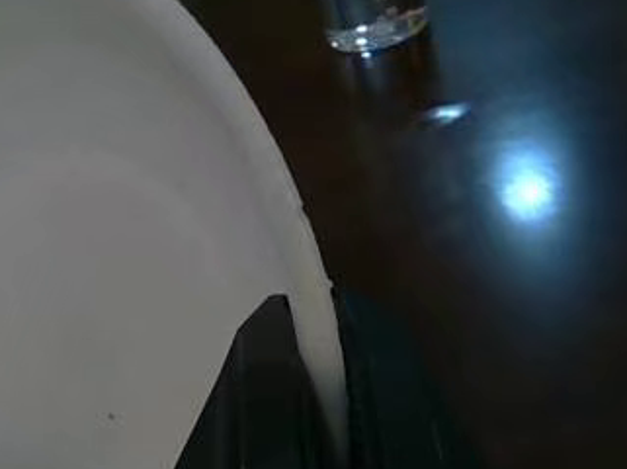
Tell me whether point 202,81 is closer to the camera than point 45,258. Yes or no? yes
Compute the depth of point 366,305 in camera coordinates. about 90 mm
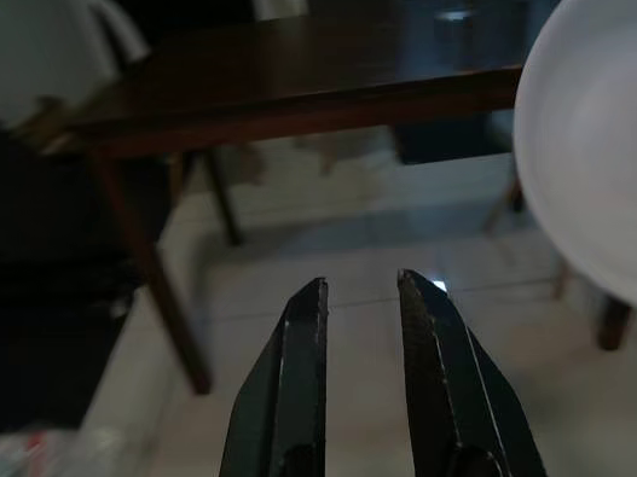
Tell me whether point 617,117 is closer to the camera than point 458,420. Yes or no? no
Compute the depth of point 314,335 in camera coordinates. about 84 mm
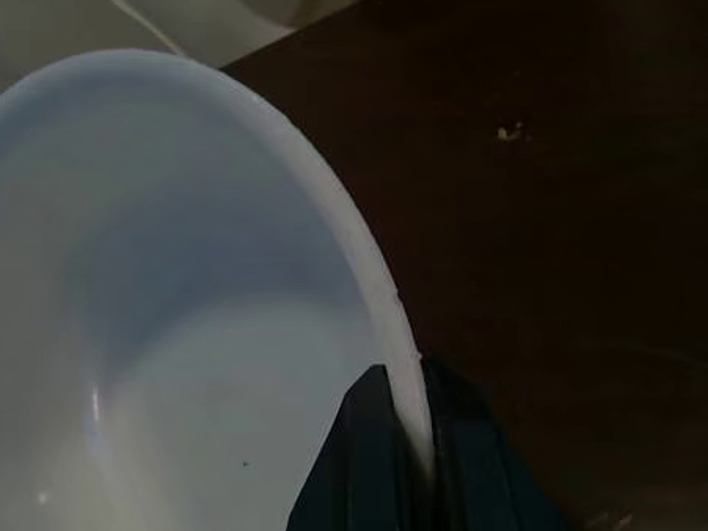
Tell me whether point 489,98 is closer to the camera than point 68,525. Yes or no? no
Compute the depth of point 427,137 in camera coordinates. about 390 mm
